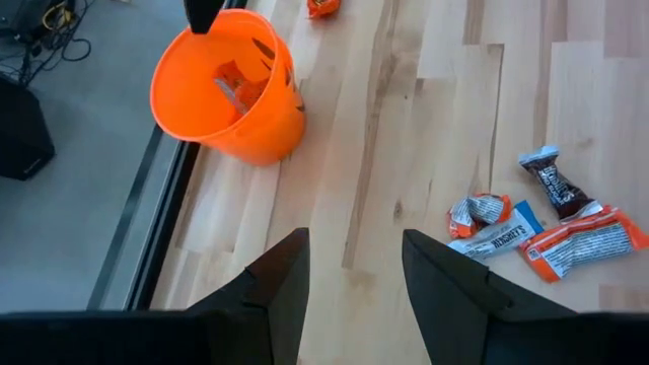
Which of the two, point (x=585, y=147) or point (x=103, y=105), is further from the camera? Point (x=103, y=105), by depth.
Camera distance of point (x=371, y=282)? Somewhere near 32.4 centimeters.
please estimate depth for point (x=371, y=267) Maybe 32.8 centimeters.
